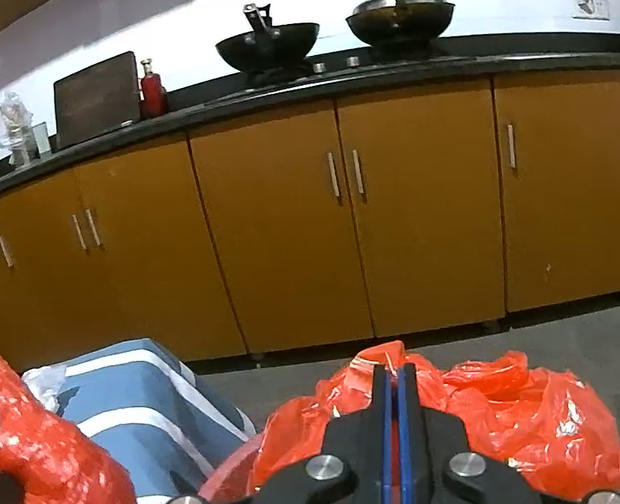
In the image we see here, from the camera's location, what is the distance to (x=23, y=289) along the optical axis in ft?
4.340

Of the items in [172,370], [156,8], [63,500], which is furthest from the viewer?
[156,8]

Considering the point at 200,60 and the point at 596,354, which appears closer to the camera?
the point at 596,354

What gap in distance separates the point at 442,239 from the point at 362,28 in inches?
25.73

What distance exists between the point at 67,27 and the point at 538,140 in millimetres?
1856

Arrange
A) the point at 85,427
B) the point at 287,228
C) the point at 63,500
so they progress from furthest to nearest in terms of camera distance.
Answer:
1. the point at 287,228
2. the point at 85,427
3. the point at 63,500

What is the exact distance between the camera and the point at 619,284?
1.097 m

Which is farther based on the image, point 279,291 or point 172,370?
point 279,291

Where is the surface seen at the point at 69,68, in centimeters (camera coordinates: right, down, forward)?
(-106.0, -77.0, 160.1)

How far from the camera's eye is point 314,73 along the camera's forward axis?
1.175 m

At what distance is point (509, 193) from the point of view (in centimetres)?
104.0

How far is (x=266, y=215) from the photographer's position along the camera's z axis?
1.136m

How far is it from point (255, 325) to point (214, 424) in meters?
0.708

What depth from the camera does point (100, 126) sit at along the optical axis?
1.594 m

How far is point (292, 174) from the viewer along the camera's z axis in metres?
1.090

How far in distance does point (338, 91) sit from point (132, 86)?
981mm

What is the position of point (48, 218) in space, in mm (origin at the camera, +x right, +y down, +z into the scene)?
(-817, -108, 1212)

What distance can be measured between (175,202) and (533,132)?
36.57 inches

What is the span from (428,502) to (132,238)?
4.109 ft

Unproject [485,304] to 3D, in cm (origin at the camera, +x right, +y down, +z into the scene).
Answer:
(48.3, 14.5, 117.0)

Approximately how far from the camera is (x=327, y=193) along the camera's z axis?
3.602 feet

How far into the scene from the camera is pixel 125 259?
122.8 centimetres

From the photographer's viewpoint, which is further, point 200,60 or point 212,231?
point 200,60
